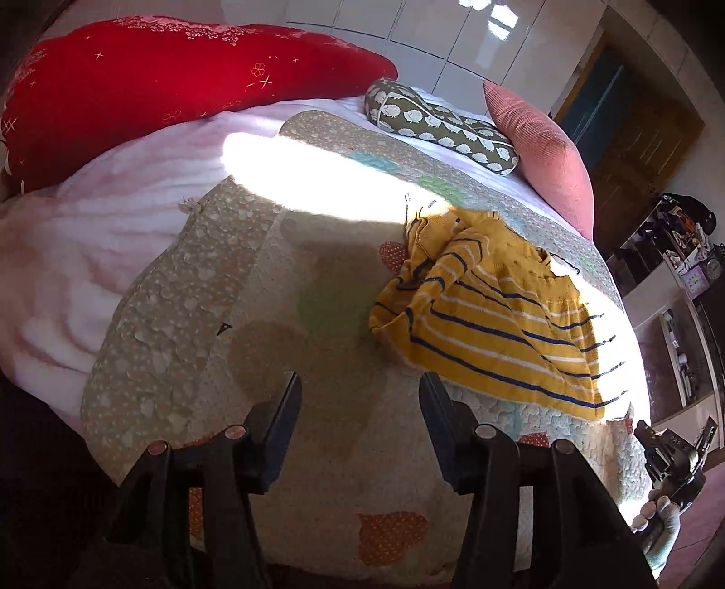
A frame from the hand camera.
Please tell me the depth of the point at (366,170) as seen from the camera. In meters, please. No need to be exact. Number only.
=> 0.41
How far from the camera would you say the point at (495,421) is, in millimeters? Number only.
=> 231
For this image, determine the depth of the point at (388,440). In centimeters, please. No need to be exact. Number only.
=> 20
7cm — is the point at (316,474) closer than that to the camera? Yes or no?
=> no
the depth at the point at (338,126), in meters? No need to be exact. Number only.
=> 0.46
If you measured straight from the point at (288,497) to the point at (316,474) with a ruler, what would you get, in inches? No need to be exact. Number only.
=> 1
